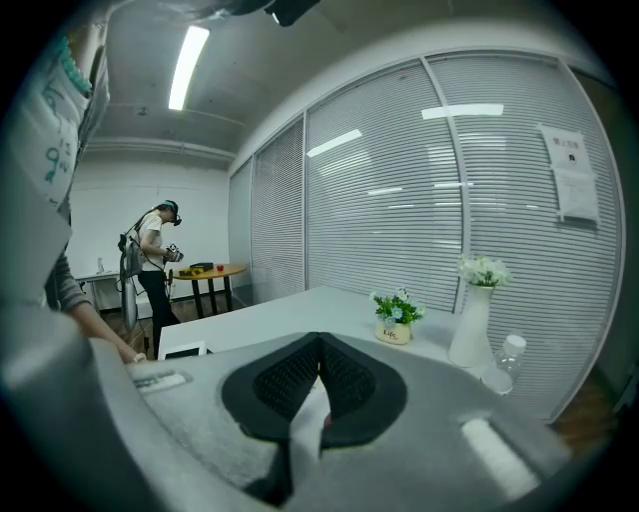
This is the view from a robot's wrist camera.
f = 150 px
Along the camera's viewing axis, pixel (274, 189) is 159 cm out.
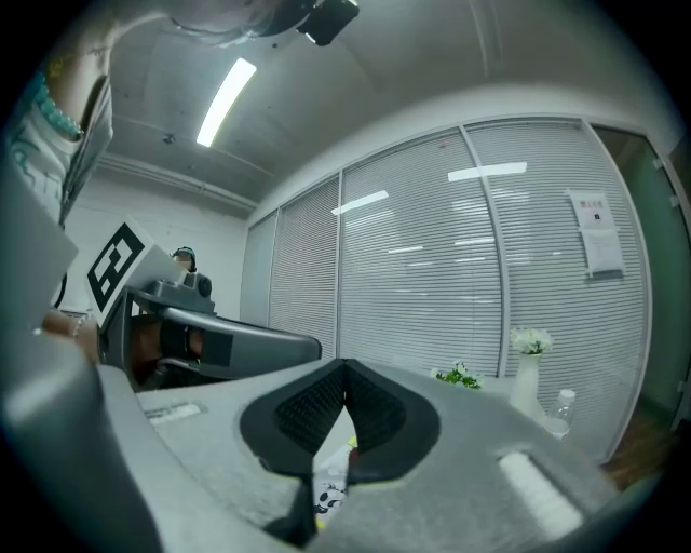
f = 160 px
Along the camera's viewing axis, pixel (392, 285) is 107 cm out.
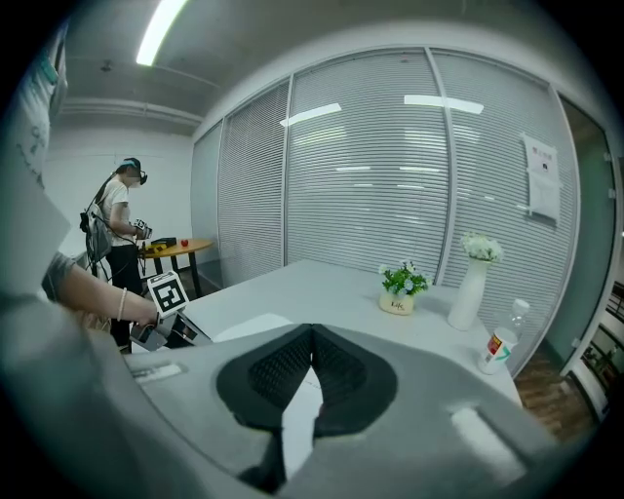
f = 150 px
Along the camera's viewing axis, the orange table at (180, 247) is 130 cm out.
